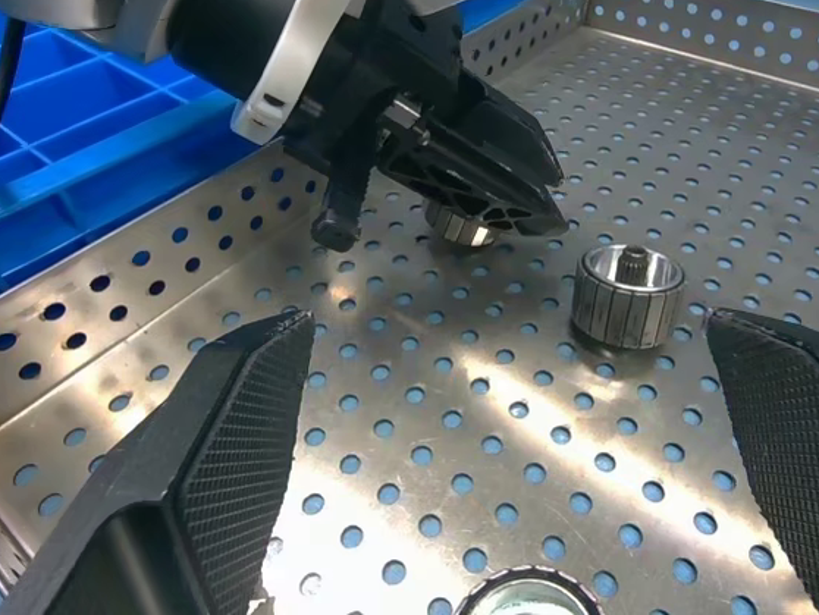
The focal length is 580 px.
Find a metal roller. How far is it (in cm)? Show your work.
Pixel: (628, 285)
Opposite edges: (576, 288), (679, 305)
Apparent span = √((679 − 576)² + (305 − 288)²) = 104 px
Physical span ≈ 3.5 cm
Distance from the camera = focal length × physical span / apparent span = 580 × 3.5 / 104 = 19.5 cm
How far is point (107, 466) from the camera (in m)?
0.060
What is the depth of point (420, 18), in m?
0.180
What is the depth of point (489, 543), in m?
0.166
